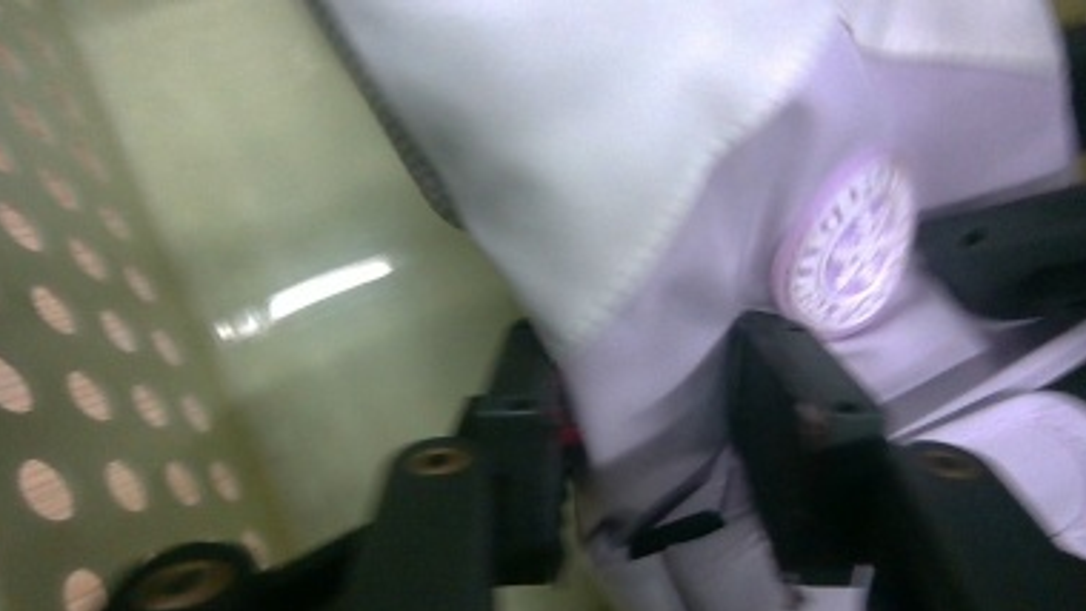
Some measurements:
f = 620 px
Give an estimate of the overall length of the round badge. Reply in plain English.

Around 1.0 inches long.

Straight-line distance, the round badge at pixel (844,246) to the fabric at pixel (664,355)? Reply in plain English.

Around 1.1 inches.

